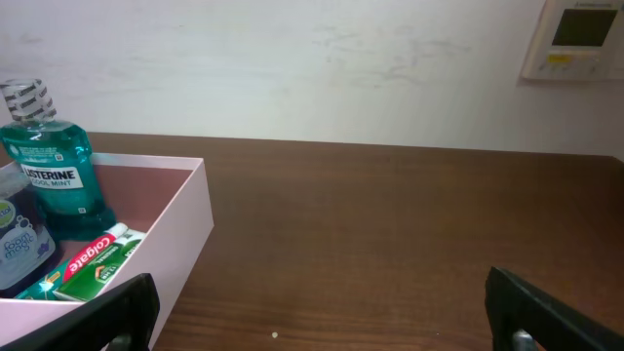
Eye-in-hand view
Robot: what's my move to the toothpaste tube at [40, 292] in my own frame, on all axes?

left by 23.1 centimeters, then down by 13.2 centimeters, then forward by 12.9 centimeters

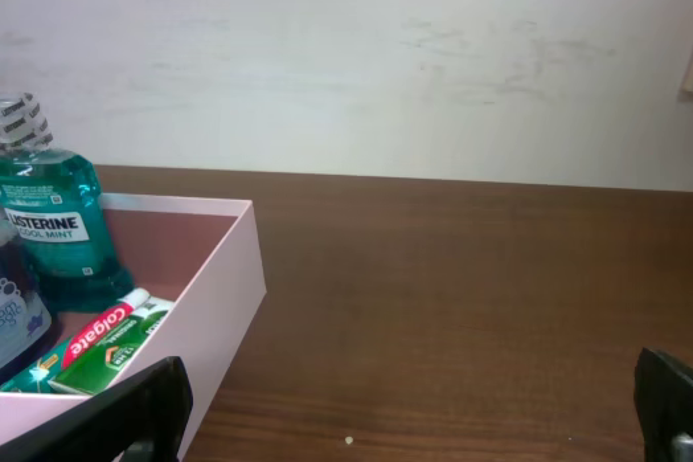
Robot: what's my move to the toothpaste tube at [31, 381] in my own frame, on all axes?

left by 23.1 centimeters, then down by 13.2 centimeters, then forward by 12.9 centimeters

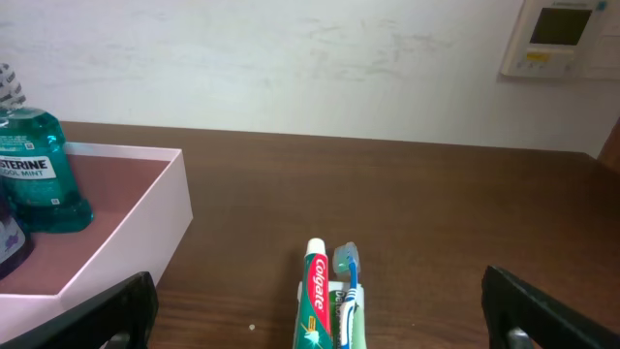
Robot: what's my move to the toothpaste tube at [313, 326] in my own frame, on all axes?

right by 0.4 centimeters, then down by 11.5 centimeters, then forward by 8.2 centimeters

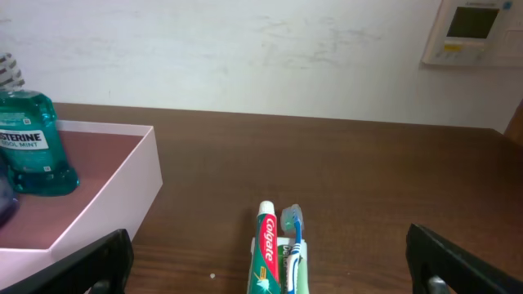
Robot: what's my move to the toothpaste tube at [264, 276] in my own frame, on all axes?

right by 0.4 centimeters, then down by 11.5 centimeters, then forward by 8.0 centimeters

